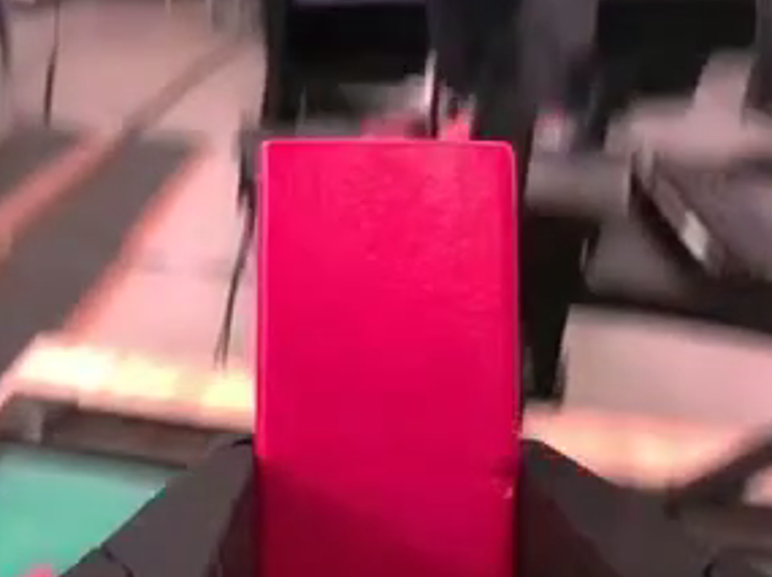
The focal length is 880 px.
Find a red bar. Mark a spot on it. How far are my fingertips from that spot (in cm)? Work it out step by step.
Where the fingertips would meet: pixel (384, 476), depth ≈ 11.0 cm
Red bar: pixel (388, 215), depth ≈ 9.9 cm
Forward = object depth − fingertip depth = 9.9 − 11.0 = -1.1 cm
Right of the fingertips ≈ 0.0 cm
Down from the fingertips ≈ -3.1 cm
Straight-line distance = √(forward² + right² + down²) = √((-1.1)² + 0.0² + (-3.1)²) = 3.3 cm
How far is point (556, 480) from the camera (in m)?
0.091
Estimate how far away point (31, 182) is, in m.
3.479
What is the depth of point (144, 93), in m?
4.644
